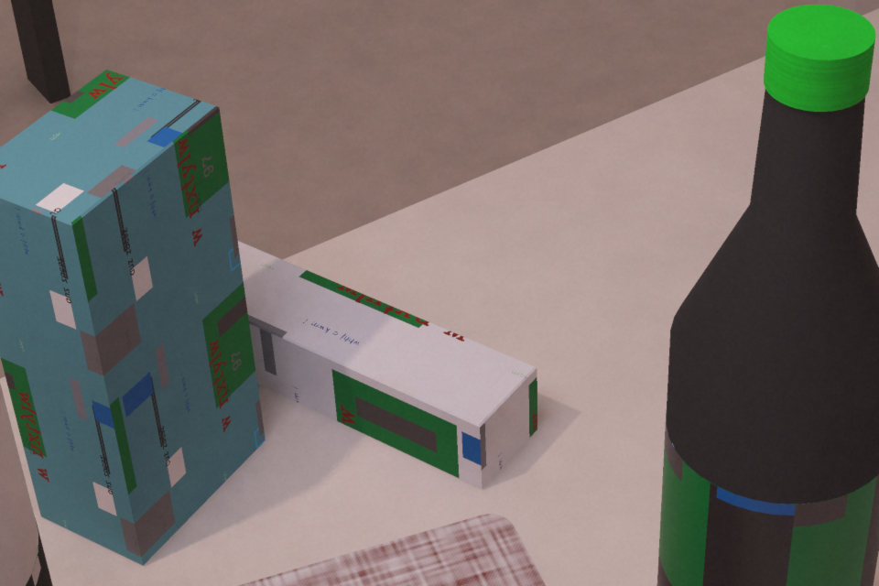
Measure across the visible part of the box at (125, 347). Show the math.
True size ≈ 20.0 cm
Endpoints: (89, 82), (154, 553)
Size in the image = √((154 - 89)² + (553 - 82)²) = 475 px
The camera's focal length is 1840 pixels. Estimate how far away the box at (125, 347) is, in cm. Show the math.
Distance = focal length × true size / size in the image = 1840 × 20.0 / 475 = 77.5 cm
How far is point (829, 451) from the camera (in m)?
0.573
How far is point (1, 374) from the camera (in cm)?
226.4
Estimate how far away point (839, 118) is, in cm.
52.2
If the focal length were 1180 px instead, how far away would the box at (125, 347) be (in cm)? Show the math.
Distance = focal length × true size / size in the image = 1180 × 20.0 / 475 = 49.7 cm
